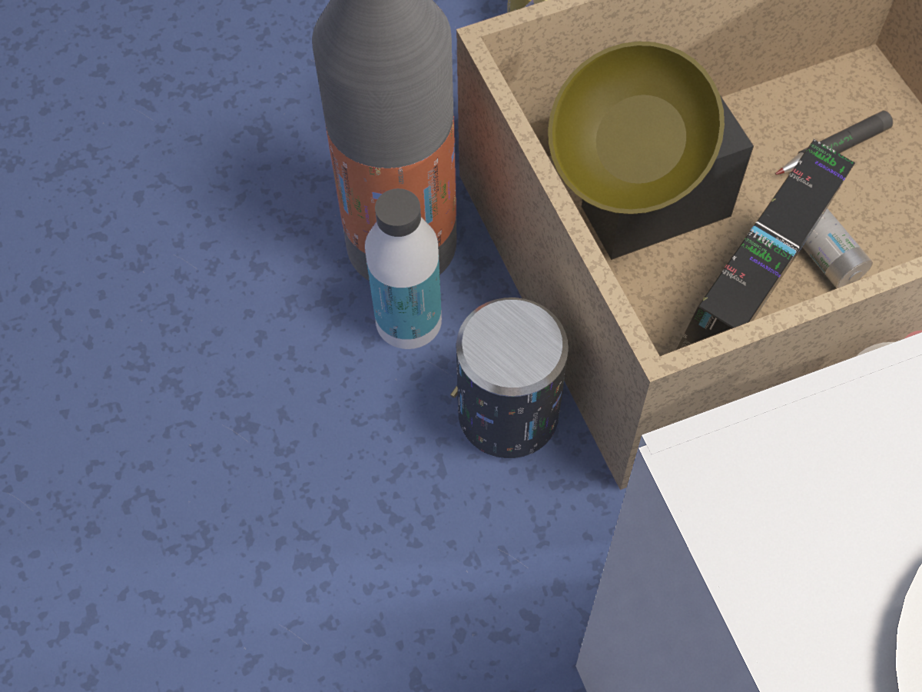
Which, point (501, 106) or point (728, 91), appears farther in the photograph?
point (728, 91)

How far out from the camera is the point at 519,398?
789 millimetres

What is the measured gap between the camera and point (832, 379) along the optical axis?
0.508 m

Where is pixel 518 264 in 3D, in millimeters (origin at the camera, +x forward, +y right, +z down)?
(918, 43, -61)

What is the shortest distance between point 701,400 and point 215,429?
13.93 inches

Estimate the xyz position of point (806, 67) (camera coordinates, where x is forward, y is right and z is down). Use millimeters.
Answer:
(1047, 297, -240)

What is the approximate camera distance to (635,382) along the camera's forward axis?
74.6cm

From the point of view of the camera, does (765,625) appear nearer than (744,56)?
Yes

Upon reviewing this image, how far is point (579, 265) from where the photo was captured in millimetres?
770

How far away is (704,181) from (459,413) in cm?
25.4

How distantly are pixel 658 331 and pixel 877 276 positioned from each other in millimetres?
207

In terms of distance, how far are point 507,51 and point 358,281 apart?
0.213m

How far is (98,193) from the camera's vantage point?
0.996 meters

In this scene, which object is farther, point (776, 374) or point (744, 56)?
point (744, 56)

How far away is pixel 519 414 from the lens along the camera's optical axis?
0.810m

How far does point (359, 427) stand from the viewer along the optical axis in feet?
2.928

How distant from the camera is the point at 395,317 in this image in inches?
34.79
